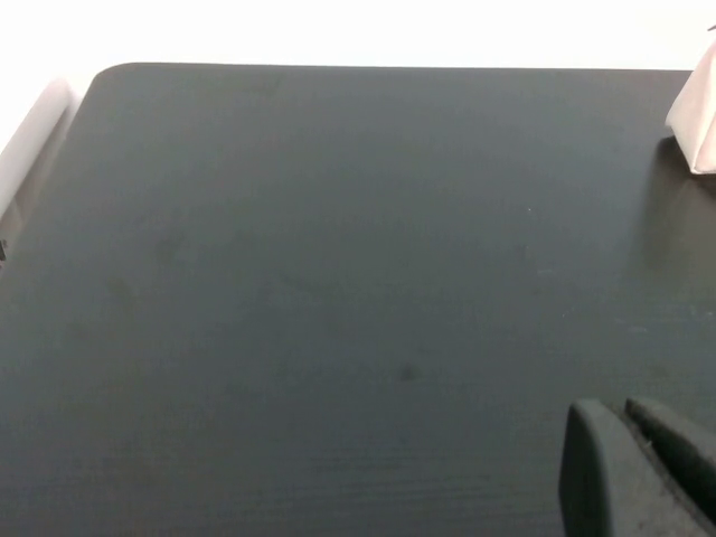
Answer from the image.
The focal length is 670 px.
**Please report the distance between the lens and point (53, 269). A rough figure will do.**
363 mm

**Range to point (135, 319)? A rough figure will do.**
337 mm

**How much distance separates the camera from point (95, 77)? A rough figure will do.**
535 mm

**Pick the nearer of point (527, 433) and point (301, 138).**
Point (527, 433)

